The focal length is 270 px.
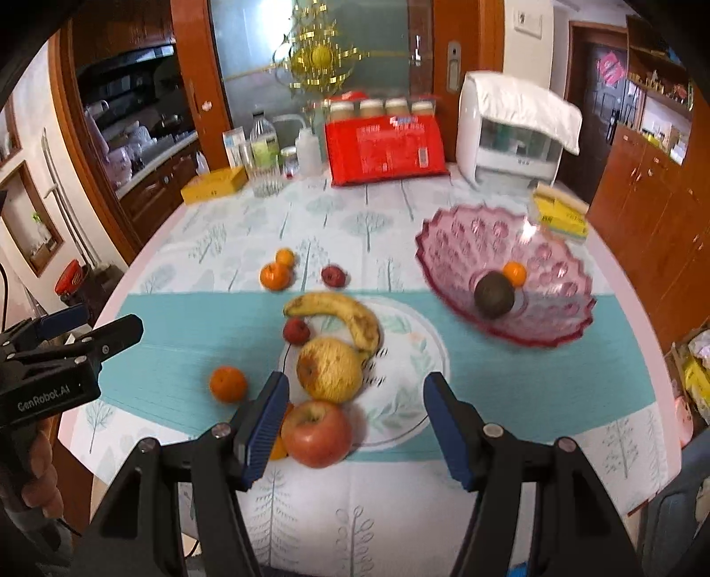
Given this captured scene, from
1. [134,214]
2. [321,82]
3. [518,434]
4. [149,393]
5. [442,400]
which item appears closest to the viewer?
[442,400]

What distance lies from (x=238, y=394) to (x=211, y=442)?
23.3cm

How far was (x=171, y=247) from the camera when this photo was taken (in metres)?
0.51

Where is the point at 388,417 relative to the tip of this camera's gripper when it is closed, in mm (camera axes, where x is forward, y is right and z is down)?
(145, 34, 84)

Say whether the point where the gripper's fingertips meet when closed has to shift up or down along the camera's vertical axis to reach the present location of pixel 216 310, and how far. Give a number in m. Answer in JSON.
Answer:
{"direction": "up", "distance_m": 0.028}

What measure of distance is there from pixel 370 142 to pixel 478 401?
0.55 m

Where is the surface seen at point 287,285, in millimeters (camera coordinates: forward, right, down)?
(405, -105, -30)

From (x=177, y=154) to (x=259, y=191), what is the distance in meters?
1.39

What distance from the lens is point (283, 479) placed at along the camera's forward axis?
0.23m

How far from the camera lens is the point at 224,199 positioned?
0.62 m

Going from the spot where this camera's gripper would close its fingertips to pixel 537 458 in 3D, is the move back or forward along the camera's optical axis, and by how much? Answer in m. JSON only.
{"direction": "back", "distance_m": 0.071}

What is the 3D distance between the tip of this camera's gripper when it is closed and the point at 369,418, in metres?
0.17

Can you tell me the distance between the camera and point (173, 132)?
135.5 centimetres

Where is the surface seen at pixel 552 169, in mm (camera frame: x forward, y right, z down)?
(477, 486, -336)

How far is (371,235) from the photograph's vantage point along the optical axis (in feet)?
1.54

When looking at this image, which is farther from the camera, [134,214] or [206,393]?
[134,214]

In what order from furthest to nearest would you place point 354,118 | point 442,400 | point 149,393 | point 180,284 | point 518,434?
point 354,118
point 180,284
point 149,393
point 518,434
point 442,400

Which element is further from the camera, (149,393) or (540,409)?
(149,393)

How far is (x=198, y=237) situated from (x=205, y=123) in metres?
0.44

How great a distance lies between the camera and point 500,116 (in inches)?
15.50

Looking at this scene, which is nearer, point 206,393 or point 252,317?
point 206,393

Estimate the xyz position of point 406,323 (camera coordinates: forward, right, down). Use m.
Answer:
(0.349, 0.065, 0.024)

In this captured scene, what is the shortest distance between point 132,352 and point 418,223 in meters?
0.57

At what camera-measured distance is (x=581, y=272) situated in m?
0.30

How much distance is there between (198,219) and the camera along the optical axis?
1.878 ft

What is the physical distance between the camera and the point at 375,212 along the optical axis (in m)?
0.52

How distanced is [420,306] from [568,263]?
260 millimetres
